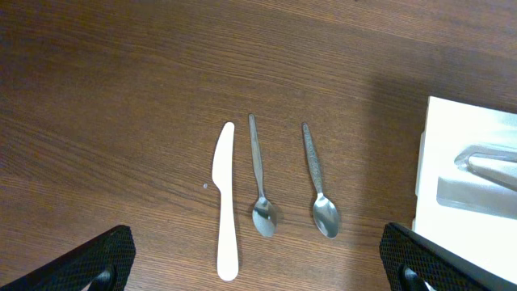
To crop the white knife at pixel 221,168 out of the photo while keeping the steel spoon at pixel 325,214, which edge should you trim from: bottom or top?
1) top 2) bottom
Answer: 1)
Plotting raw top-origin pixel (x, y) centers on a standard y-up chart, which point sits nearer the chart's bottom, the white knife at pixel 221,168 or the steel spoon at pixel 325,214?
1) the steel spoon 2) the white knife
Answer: 2)
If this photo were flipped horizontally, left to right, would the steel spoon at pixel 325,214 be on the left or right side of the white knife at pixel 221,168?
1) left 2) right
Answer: 1)
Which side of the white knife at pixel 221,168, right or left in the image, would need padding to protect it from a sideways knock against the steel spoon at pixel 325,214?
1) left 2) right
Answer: 2)
